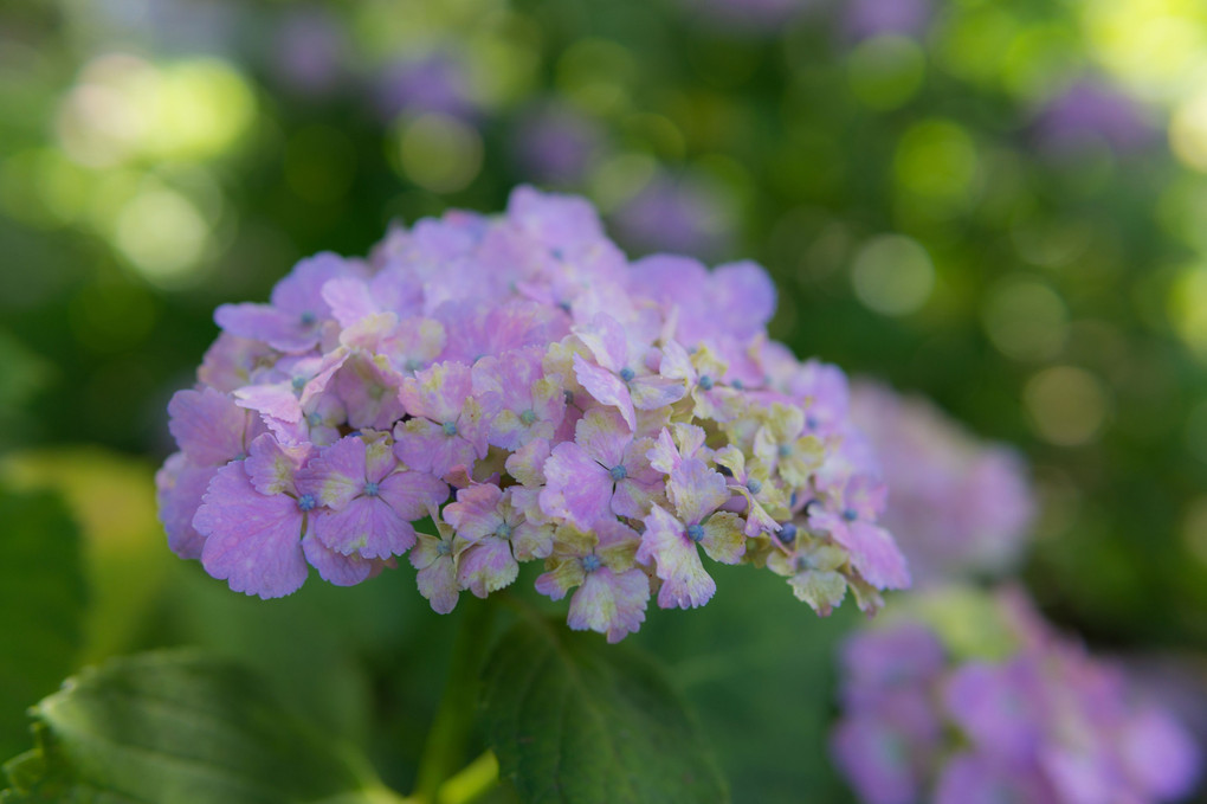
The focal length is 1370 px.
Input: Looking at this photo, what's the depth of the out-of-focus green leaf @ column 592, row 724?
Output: The camera is 27.1 centimeters from the out-of-focus green leaf @ column 592, row 724.
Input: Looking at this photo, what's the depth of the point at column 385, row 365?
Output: The camera is 25.3 centimeters from the point at column 385, row 365.
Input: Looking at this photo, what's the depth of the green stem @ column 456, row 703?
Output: The camera is 30.6 centimeters from the green stem @ column 456, row 703.
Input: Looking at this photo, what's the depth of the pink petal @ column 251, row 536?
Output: The camera is 24.5 centimeters from the pink petal @ column 251, row 536.
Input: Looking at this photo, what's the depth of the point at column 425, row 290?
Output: The camera is 27.5 centimeters from the point at column 425, row 290.
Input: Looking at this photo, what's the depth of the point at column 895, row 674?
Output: The camera is 38.3 centimeters from the point at column 895, row 674.
